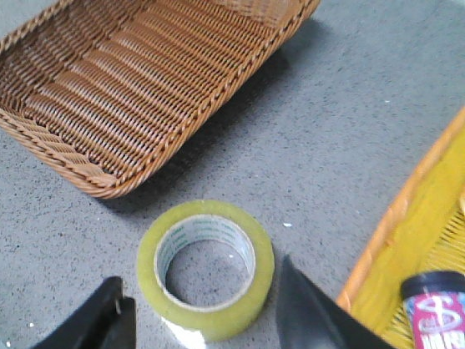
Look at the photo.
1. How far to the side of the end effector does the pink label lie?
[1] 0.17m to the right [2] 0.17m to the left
1
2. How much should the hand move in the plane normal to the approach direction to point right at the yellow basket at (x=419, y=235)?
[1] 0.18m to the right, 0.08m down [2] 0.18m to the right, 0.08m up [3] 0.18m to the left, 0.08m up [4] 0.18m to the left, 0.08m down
1
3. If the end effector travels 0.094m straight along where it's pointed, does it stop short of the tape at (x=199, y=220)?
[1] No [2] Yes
2
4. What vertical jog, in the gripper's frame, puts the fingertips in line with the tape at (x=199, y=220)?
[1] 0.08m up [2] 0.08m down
2
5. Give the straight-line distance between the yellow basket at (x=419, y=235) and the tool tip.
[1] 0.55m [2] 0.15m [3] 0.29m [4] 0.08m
3
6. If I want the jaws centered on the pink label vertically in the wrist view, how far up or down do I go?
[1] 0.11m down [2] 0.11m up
1
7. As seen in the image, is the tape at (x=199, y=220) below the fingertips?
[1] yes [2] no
2
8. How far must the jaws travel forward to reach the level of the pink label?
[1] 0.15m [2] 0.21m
1
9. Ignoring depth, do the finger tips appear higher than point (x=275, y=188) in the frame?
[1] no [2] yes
1
